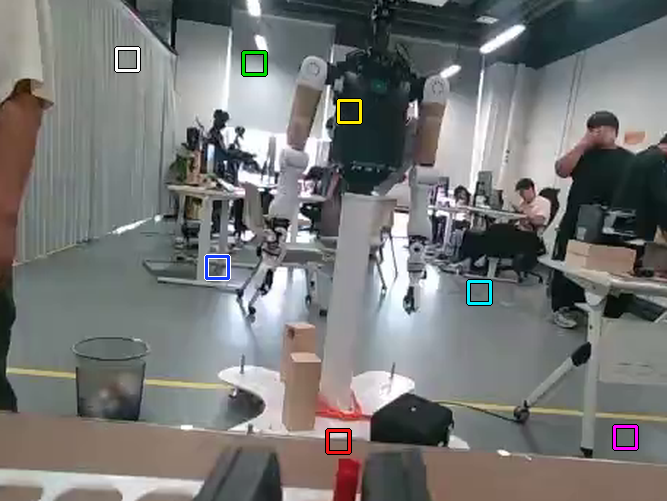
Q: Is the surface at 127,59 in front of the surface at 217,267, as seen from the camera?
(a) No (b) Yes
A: (a)
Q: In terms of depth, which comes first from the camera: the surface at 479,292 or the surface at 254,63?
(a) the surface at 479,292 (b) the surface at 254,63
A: (a)
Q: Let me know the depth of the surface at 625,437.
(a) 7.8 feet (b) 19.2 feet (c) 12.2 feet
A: (a)
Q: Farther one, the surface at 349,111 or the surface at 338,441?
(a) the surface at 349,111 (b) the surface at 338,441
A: (a)
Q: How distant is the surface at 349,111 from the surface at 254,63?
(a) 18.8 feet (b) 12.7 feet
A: (a)
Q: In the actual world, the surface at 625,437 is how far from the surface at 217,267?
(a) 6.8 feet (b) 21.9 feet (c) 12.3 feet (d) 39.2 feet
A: (c)
